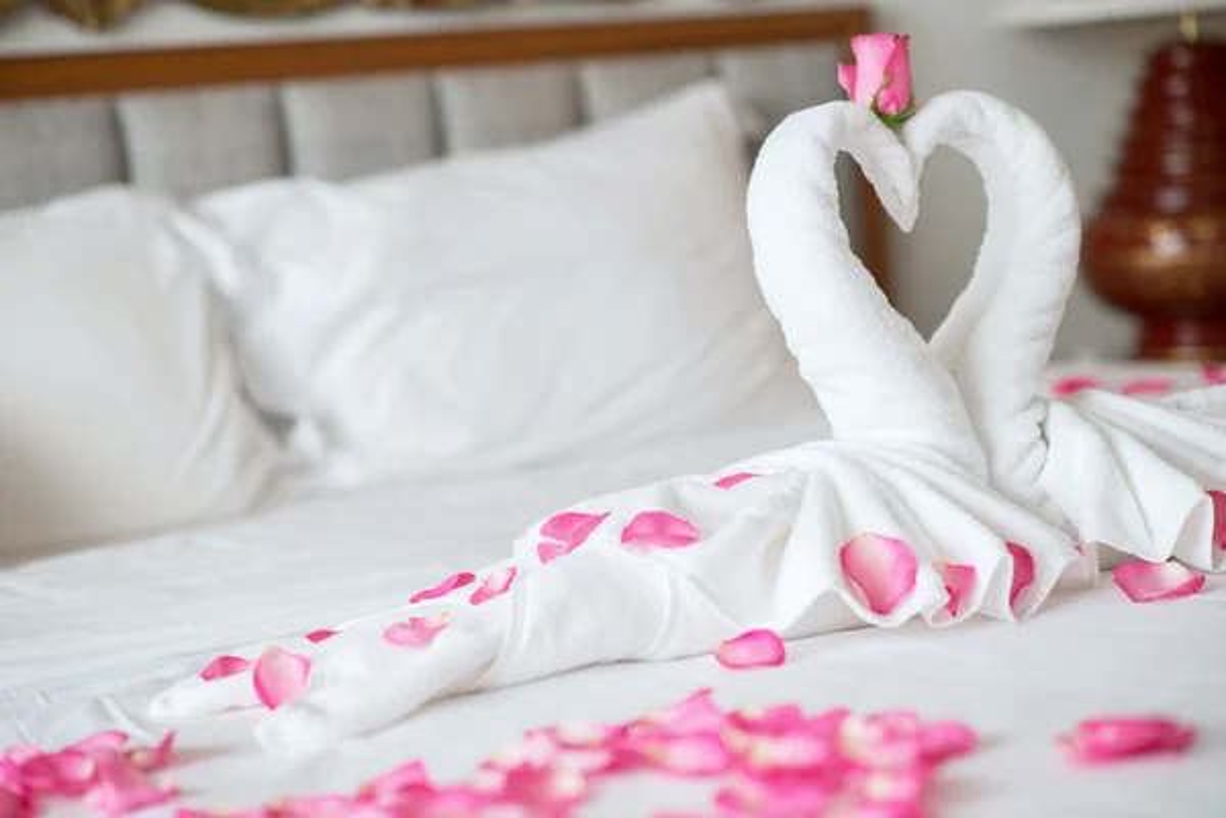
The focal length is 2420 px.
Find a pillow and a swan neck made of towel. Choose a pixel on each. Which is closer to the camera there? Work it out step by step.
Pillow: pixel (511, 297), depth ≈ 248.4 cm
Swan neck made of towel: pixel (1006, 277), depth ≈ 187.7 cm
Depths: 187.7 < 248.4
Closer: swan neck made of towel
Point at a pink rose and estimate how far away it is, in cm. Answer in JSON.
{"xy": [881, 74], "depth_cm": 181.1}
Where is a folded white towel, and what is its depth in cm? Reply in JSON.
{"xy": [726, 528], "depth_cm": 166.4}
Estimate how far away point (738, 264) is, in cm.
264.3
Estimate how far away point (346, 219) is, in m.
2.505
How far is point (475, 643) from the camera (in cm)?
159.1
